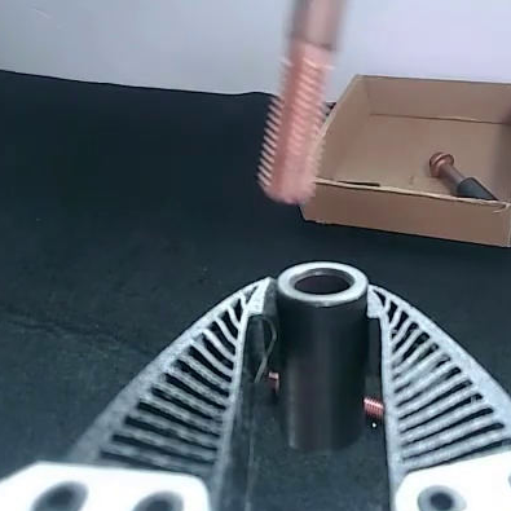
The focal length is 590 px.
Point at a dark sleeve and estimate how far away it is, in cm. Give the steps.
Position in the image: (322, 360)
Edges: (322, 261), (322, 450)
Apparent size = 450 − 261 = 189 px
Physical size ≈ 4.2 cm
Distance = focal length × physical size / apparent size = 590 × 4.2 / 189 = 13.1 cm
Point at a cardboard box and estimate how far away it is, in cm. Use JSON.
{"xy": [424, 146], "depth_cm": 50.4}
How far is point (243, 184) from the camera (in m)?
0.528
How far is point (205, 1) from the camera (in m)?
0.572
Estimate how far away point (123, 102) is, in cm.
70.6
